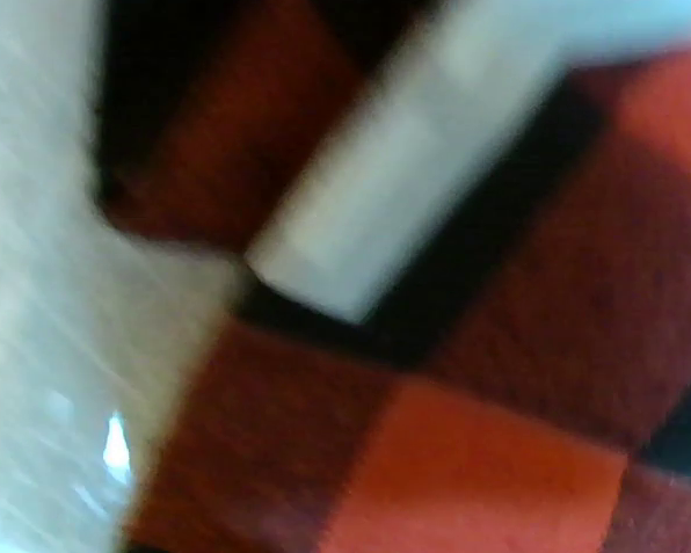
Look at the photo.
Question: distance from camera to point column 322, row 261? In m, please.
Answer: 0.097 m

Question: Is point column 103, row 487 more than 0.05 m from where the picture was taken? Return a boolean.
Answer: True

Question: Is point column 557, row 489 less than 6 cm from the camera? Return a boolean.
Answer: False

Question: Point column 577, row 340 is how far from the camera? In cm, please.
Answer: 10.3 cm

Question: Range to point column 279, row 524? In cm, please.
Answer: 11.1 cm

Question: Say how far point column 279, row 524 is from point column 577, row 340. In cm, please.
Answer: 5.1 cm

